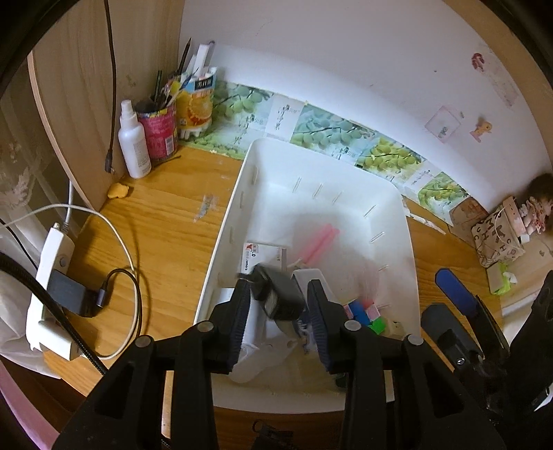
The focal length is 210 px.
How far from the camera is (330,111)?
0.353m

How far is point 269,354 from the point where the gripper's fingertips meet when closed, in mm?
116

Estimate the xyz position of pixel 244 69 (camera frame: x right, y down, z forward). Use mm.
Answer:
(-60, -298, 304)

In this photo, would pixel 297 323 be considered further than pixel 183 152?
No

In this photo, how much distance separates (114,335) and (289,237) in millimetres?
276

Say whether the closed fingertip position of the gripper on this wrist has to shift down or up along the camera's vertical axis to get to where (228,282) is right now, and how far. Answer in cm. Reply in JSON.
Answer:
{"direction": "down", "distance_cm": 2.7}

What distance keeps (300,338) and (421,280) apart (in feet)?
0.932

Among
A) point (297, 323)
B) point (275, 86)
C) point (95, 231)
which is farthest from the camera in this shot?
point (275, 86)

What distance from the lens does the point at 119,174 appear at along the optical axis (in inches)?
10.64

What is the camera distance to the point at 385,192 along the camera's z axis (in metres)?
0.315

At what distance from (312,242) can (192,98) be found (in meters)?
0.302

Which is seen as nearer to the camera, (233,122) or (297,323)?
(297,323)

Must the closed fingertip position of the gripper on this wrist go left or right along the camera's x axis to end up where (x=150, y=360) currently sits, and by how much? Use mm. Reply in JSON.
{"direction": "left", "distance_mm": 43}

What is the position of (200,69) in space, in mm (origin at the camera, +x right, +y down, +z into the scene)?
(-122, -260, 251)

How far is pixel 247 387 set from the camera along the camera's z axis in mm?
184

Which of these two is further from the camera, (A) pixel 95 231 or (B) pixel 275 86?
(B) pixel 275 86

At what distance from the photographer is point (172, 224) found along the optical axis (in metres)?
0.272

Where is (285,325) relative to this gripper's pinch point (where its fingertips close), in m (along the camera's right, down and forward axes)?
(0.010, 0.065, 0.079)

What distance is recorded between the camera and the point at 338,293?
280 mm

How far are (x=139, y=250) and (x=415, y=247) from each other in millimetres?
491

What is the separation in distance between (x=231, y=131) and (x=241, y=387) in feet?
1.427

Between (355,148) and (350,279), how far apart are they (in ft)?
0.934

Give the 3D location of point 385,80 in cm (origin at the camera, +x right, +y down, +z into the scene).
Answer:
(19.6, -27.0, 27.1)

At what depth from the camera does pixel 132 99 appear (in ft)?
0.701

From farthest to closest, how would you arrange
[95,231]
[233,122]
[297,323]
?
1. [233,122]
2. [95,231]
3. [297,323]

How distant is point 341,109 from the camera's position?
345mm

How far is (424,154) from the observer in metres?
0.374
